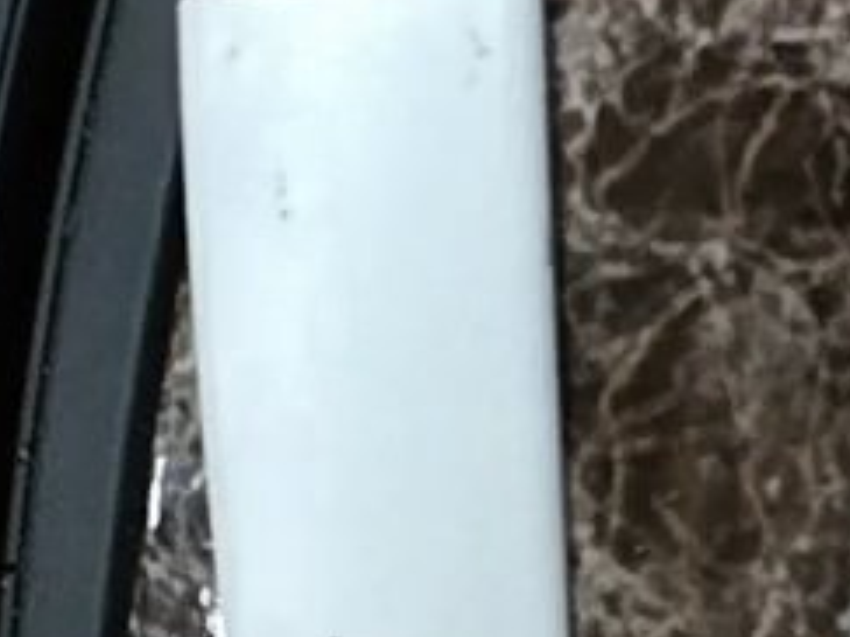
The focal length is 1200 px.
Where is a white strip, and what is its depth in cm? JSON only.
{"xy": [365, 120], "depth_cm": 8.4}
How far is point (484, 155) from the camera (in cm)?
8.3
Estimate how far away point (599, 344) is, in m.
0.086
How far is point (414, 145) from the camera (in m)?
0.083
